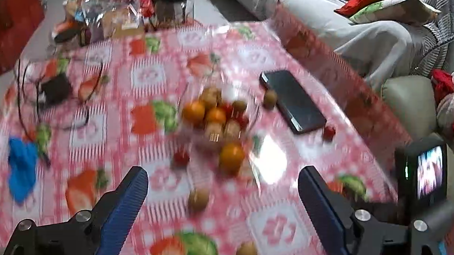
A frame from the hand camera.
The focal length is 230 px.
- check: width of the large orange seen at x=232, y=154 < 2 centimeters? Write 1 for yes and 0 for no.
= 0
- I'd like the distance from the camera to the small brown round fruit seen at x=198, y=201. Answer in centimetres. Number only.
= 26.5
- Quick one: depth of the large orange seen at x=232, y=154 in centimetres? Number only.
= 30.4
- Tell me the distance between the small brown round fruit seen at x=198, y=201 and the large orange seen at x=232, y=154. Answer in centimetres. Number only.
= 7.9
